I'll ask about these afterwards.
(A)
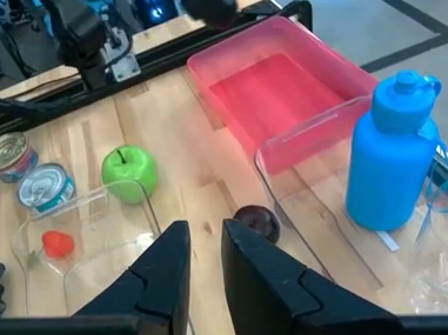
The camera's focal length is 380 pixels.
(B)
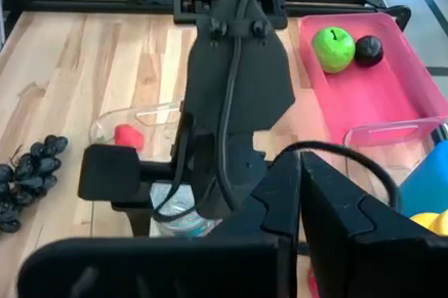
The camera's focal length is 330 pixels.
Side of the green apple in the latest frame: right.
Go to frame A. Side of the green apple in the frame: left.
